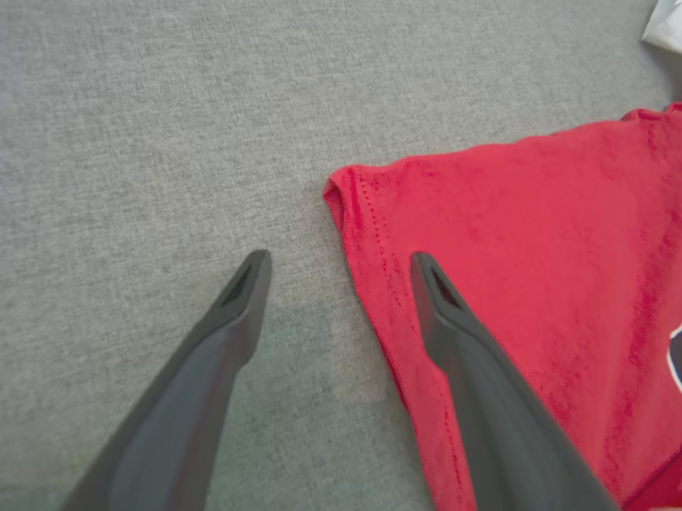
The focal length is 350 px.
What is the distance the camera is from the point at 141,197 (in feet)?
0.361

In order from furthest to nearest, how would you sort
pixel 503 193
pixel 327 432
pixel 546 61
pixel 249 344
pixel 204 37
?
pixel 546 61 → pixel 503 193 → pixel 204 37 → pixel 327 432 → pixel 249 344

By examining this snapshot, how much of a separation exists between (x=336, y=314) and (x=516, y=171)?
0.345 ft

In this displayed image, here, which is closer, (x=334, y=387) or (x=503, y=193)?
(x=334, y=387)

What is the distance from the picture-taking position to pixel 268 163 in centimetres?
12.5

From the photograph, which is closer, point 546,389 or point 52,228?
point 52,228

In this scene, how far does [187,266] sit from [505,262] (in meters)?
0.122

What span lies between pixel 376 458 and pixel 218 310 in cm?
7.4

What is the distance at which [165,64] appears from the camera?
0.124m

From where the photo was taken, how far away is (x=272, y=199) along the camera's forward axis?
0.402ft

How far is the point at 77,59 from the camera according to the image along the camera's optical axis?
0.115m

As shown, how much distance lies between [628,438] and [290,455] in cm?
14.1

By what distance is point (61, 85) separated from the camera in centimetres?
11.2

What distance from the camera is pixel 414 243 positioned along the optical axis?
135 mm

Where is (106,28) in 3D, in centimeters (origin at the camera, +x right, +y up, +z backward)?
(-8.9, 8.6, -12.2)

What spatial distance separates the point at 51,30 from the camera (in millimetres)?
116

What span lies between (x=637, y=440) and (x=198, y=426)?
0.584ft

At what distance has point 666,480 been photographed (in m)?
0.146

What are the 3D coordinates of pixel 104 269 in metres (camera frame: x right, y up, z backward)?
(-0.072, -0.004, -0.102)

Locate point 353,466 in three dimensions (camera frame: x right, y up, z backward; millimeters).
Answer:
(4, -67, -112)

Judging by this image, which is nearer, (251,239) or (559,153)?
(251,239)

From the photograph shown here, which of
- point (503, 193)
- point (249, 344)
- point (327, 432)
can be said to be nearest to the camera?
point (249, 344)

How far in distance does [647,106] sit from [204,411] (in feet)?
0.919
